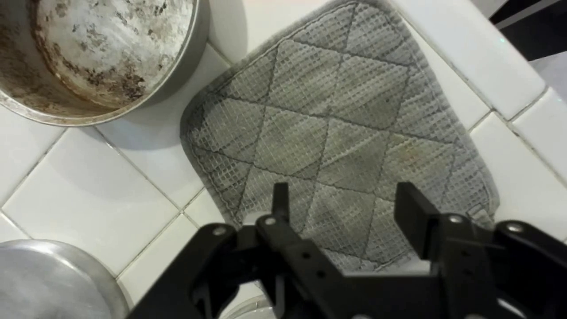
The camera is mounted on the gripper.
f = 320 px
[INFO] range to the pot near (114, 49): 250 millimetres
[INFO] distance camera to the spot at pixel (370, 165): 247 millimetres
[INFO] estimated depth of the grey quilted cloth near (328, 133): 246 millimetres
